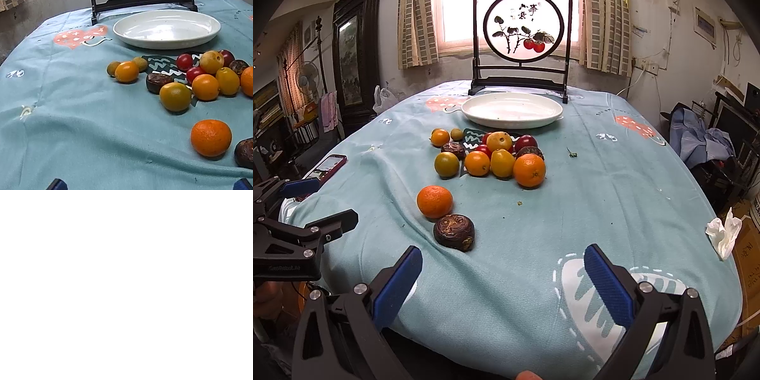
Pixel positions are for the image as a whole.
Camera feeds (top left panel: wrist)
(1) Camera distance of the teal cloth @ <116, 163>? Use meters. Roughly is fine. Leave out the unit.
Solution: 0.21
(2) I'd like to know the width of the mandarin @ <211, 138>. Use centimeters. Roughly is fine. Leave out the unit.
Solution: 4
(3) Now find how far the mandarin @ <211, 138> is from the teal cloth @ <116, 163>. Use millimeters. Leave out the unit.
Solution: 103
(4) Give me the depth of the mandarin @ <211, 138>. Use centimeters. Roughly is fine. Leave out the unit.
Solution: 20
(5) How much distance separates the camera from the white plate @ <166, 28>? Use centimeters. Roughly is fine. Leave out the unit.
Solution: 49
